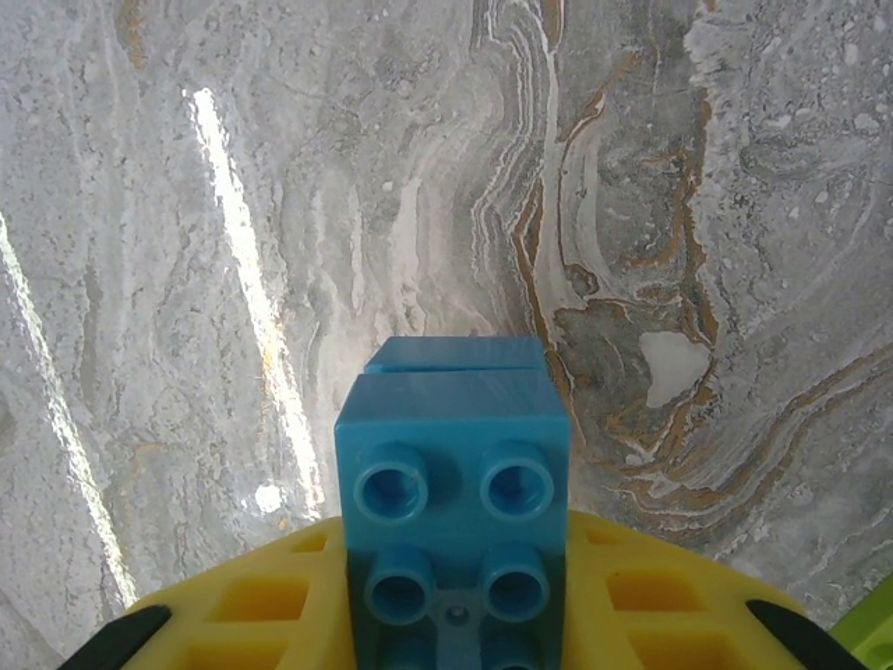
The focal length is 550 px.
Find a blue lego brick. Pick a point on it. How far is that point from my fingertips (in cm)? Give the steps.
Where the fingertips would meet: at (454, 541), depth ≈ 9.3 cm
Blue lego brick: at (401, 355), depth ≈ 10.1 cm
Forward = object depth − fingertip depth = 10.1 − 9.3 = 0.8 cm
Right of the fingertips ≈ -1.0 cm
Down from the fingertips ≈ -3.2 cm
Straight-line distance = √(forward² + right² + down²) = √(0.8² + (-1.0)² + (-3.2)²) = 3.4 cm
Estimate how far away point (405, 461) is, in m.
0.070
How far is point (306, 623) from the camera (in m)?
0.061
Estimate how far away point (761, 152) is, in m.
0.131
